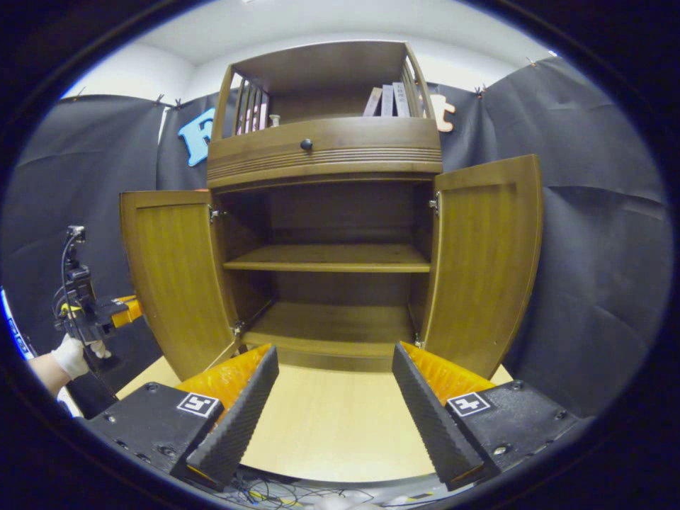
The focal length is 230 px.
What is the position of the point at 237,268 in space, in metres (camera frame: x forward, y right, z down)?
(0.552, -0.268, 0.038)

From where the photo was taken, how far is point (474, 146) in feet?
3.00

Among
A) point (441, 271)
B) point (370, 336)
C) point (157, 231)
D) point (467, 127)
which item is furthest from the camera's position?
point (467, 127)

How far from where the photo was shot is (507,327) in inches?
8.36

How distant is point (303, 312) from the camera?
834 mm

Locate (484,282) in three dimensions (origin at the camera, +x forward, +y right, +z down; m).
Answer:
(0.283, 0.214, 0.045)

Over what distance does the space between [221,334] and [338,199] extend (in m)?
0.63

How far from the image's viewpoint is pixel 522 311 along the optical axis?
7.58 inches

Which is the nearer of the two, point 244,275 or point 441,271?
point 441,271

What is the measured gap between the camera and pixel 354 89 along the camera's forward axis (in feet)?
2.37

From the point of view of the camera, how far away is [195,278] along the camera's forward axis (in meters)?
0.45

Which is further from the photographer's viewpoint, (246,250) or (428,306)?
(246,250)

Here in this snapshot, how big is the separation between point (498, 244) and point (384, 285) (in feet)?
2.02

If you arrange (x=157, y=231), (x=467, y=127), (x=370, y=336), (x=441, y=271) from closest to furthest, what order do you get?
(x=157, y=231), (x=441, y=271), (x=370, y=336), (x=467, y=127)

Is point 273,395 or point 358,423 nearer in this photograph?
point 358,423

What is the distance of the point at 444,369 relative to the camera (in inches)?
3.94

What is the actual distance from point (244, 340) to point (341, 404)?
37.1cm

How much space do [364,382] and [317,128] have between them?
0.74 m

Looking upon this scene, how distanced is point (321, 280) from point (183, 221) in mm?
588

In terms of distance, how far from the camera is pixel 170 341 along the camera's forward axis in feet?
1.08

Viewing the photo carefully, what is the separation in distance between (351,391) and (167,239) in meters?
0.61

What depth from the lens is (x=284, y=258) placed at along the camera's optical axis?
1.934 feet

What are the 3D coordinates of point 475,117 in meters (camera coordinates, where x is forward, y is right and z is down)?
(0.875, 0.768, -0.878)
